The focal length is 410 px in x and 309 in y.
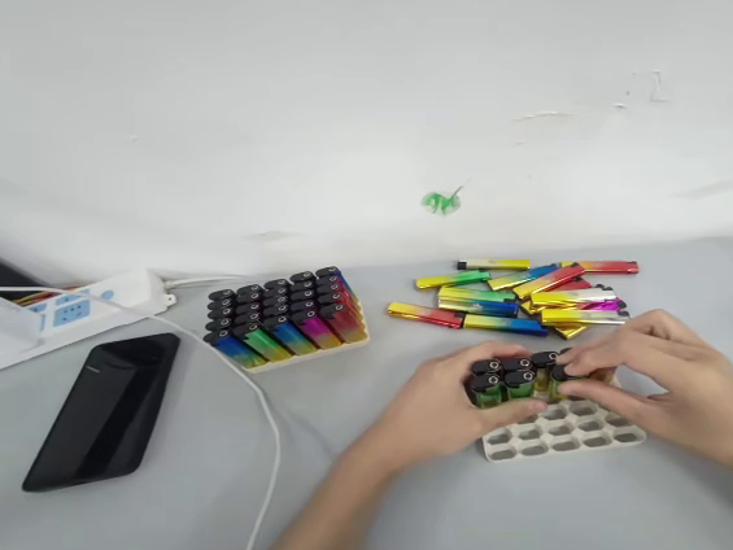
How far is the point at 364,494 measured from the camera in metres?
0.262

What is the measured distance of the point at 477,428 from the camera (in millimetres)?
262

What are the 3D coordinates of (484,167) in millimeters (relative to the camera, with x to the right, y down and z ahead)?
(122, -149, 411)

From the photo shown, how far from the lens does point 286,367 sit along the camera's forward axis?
16.15 inches

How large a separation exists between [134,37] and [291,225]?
0.952ft

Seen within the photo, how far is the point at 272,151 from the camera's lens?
492mm

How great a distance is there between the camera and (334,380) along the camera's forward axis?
39.1 cm

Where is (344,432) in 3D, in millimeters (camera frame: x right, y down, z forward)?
(-14, 171, 355)

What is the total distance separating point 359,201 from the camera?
1.564ft

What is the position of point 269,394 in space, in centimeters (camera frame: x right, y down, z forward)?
(-8.0, 14.0, 40.1)

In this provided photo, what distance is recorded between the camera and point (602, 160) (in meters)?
0.376

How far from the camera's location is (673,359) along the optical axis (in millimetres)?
196

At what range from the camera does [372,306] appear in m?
0.444
